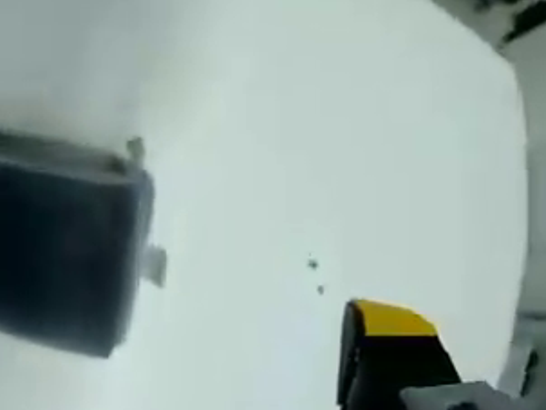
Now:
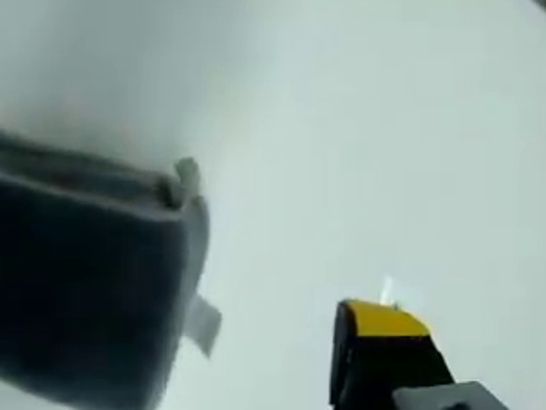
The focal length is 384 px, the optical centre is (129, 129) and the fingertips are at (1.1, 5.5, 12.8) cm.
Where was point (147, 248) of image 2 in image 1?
[106, 207]
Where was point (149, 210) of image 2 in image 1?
[107, 177]
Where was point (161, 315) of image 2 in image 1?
[120, 260]
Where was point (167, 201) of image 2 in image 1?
[120, 170]
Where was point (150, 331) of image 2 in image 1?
[112, 274]
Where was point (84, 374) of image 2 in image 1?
[57, 316]
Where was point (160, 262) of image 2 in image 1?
[117, 218]
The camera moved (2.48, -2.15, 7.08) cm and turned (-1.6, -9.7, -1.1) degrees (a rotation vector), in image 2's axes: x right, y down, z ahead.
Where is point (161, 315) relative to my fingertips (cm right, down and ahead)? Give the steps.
Match in image 1: (120, 260)
Lens distortion: too large to triangulate
Depth ~ 20.0 cm
Right of the camera ~ 1.8 cm
Down from the camera ~ 10.6 cm
Offset = (right, down, depth) - fingertips = (1.8, 10.6, 20.0) - (1.1, 5.5, 12.8) = (0.7, 5.1, 7.2) cm
Would the fingertips close on that exact spot? no
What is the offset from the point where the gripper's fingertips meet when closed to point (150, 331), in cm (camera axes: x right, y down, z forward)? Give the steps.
Match in image 1: (112, 274)
Lens distortion: too large to triangulate
Depth ~ 19.8 cm
Right of the camera ~ 1.2 cm
Down from the camera ~ 11.6 cm
Offset = (right, down, depth) - fingertips = (1.2, 11.6, 19.8) - (1.1, 5.5, 12.8) = (0.1, 6.1, 7.0) cm
Would the fingertips close on that exact spot? no
